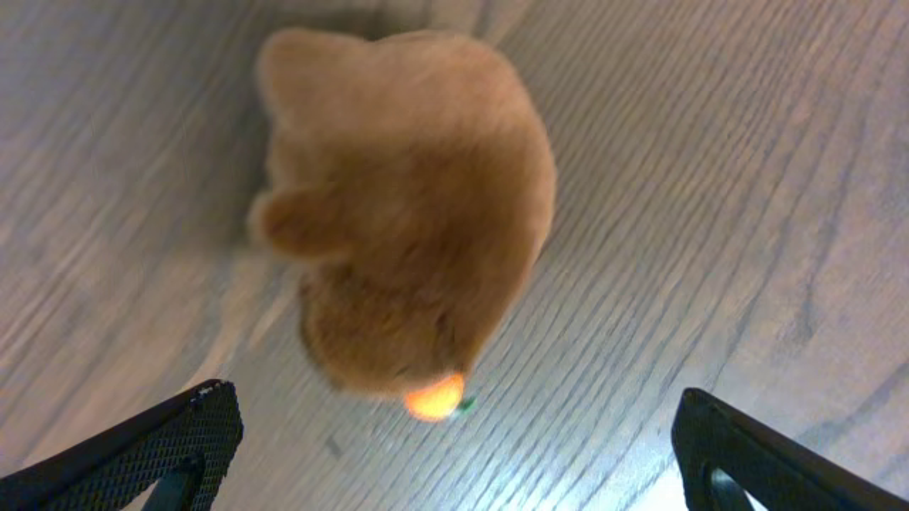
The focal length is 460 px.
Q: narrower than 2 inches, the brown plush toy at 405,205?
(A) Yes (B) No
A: B
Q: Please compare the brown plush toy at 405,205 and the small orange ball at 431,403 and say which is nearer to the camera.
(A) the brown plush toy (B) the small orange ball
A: A
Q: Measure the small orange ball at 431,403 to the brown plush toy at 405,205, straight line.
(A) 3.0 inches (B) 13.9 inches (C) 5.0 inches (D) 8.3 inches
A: A
